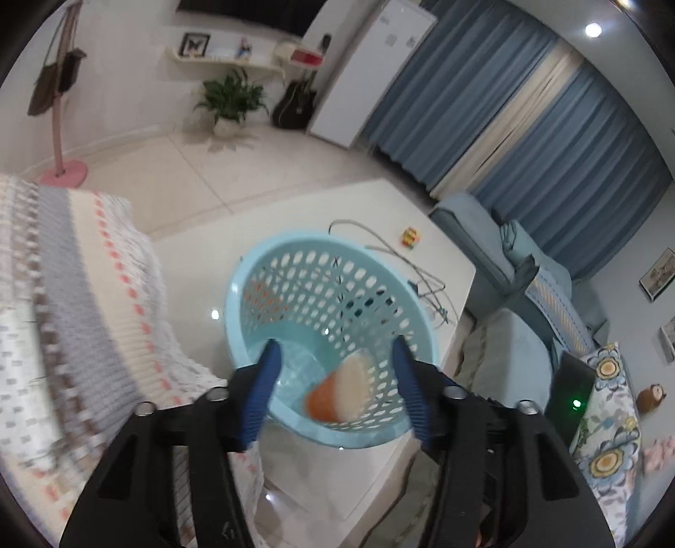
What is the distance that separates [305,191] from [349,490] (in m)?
1.59

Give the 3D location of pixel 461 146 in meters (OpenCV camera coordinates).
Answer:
(1.146, -1.232, 1.978)

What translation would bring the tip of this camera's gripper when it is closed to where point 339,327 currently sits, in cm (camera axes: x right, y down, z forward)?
(0.3, 5.1, 32.3)

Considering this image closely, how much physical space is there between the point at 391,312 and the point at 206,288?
359mm

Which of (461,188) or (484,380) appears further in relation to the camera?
(461,188)

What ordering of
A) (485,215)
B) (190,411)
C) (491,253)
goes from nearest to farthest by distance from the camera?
(190,411) → (491,253) → (485,215)

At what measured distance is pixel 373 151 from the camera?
2555 mm

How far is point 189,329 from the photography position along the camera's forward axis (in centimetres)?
41.1

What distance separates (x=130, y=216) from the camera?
0.558 feet

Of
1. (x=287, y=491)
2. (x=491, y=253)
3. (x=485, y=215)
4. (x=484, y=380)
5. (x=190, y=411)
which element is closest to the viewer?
(x=190, y=411)

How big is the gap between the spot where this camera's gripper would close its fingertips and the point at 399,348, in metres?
0.04

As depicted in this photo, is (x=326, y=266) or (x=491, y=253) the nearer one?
(x=326, y=266)

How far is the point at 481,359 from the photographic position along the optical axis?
3.488ft

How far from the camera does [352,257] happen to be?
368mm

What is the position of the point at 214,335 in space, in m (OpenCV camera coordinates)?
(-0.226, 0.104, 0.430)

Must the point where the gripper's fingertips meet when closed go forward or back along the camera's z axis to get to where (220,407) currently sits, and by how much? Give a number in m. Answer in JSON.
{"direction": "back", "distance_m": 0.065}

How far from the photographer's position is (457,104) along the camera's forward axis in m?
1.78

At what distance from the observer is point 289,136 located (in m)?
2.03

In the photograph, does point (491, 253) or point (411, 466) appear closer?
point (411, 466)

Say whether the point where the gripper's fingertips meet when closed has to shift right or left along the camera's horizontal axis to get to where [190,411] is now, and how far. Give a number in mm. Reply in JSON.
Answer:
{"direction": "left", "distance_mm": 45}

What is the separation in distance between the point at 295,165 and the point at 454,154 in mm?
1477

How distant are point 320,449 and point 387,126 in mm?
2711

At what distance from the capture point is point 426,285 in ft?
2.84

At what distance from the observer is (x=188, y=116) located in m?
1.33

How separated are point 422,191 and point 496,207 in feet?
2.72

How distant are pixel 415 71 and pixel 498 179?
51.73 inches

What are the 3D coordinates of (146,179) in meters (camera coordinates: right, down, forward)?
(-1.017, -0.529, 1.024)
